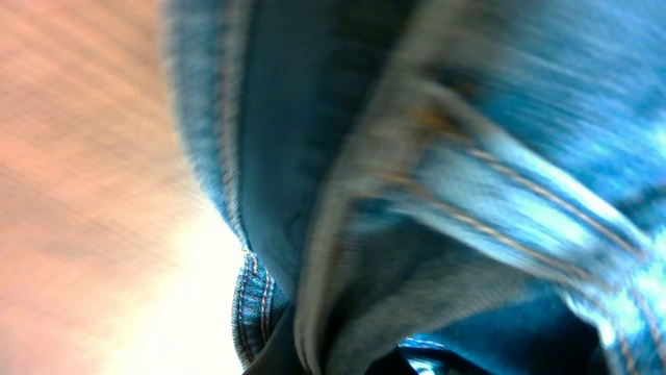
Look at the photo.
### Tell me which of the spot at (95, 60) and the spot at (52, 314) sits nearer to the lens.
the spot at (95, 60)

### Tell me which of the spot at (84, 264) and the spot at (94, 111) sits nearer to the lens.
the spot at (94, 111)

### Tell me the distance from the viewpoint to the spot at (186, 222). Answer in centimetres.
about 10.7 centimetres

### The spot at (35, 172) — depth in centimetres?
about 10.3 centimetres

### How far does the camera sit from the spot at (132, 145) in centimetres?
about 9.3 centimetres

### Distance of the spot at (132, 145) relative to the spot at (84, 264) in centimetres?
about 6.6 centimetres

